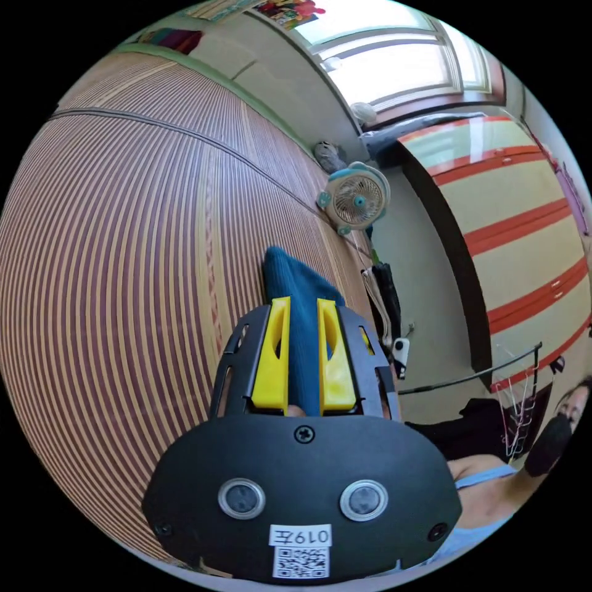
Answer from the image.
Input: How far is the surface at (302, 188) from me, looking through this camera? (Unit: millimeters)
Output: 770 millimeters.
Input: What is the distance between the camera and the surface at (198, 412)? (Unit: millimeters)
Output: 175 millimeters.
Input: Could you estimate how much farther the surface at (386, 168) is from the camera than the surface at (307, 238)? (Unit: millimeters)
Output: 1029 millimeters.
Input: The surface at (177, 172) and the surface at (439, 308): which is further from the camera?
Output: The surface at (439, 308).
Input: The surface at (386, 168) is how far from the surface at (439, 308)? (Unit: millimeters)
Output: 1810 millimeters.
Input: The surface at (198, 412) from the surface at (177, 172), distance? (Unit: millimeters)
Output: 413 millimeters.
